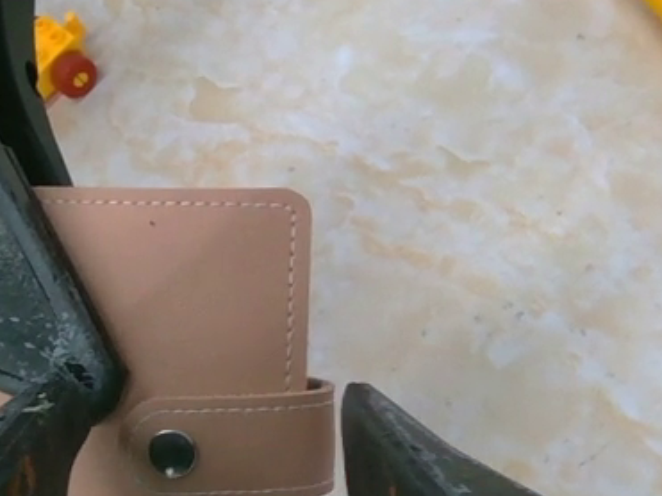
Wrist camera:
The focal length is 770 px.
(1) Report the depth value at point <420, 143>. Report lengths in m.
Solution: around 0.422m
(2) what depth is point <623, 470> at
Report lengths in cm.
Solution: around 34.7cm
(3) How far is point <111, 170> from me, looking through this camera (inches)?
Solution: around 17.7in
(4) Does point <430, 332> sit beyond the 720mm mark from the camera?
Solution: no
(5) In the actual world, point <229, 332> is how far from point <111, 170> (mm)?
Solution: around 327mm
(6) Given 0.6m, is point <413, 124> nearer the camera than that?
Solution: yes
